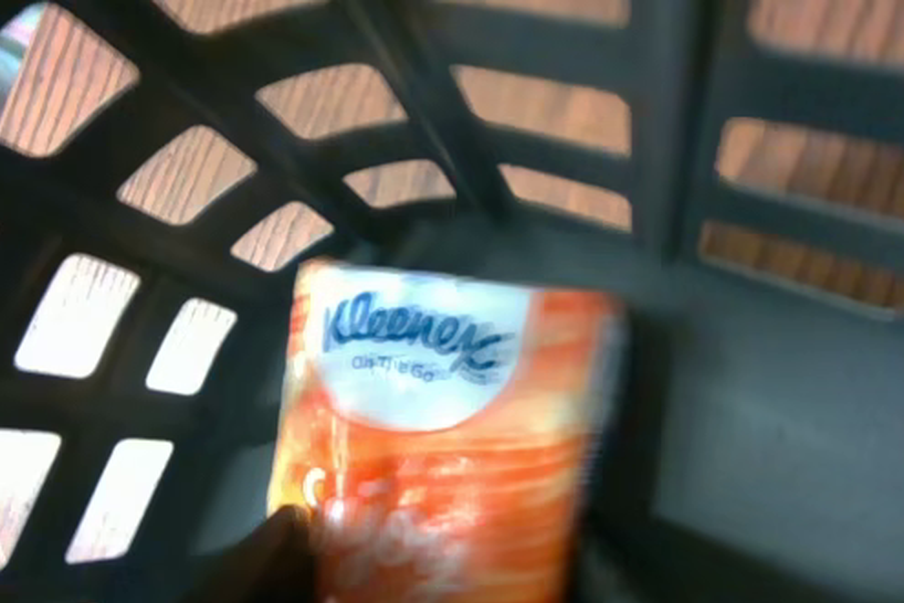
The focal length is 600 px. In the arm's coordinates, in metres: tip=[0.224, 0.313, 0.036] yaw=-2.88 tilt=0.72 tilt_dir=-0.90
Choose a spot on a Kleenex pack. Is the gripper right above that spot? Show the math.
Kleenex pack: pixel (437, 477)
Going straight down, the gripper lands at: (425, 540)
Error right in the picture ~ 0.007 m
Error up in the picture ~ 0.011 m
Picture right, in the arm's axes = (cos(yaw), sin(yaw)) = (cos(-2.88), sin(-2.88)) = (-0.966, -0.259)
Picture up, in the arm's axes = (-sin(yaw), cos(yaw)) = (0.259, -0.966)
Move = error right * picture right + error up * picture up = 0.007 * (-0.966, -0.259) + 0.011 * (0.259, -0.966) = (-0.004, -0.012) m
Goal = tip + move = (0.224, 0.313) + (-0.004, -0.012) = (0.220, 0.301) m
Length of the move = sqrt((-0.004)**2 + (-0.012)**2) = 0.013 m
Lined up (within 0.02 m)? 0.013 < 0.02, so yes
